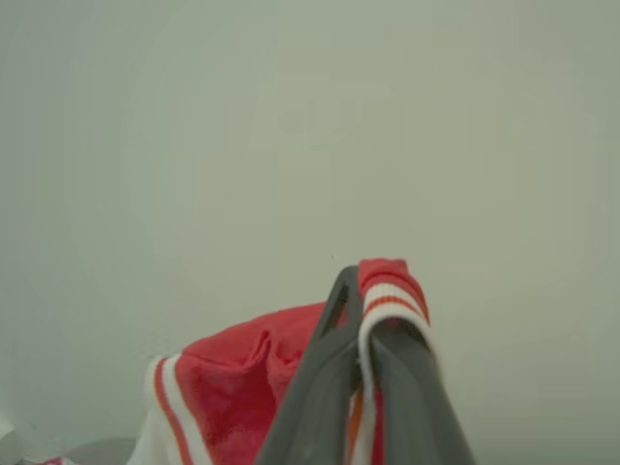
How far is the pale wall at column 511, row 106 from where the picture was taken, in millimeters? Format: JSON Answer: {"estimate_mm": 411}
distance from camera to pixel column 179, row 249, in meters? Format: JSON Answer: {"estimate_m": 0.677}
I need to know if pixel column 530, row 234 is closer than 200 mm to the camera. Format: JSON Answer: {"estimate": false}
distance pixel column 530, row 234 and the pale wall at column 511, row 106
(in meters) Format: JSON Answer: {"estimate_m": 0.145}
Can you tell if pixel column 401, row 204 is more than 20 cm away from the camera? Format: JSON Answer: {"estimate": true}
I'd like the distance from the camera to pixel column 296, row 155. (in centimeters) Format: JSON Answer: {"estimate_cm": 54.4}
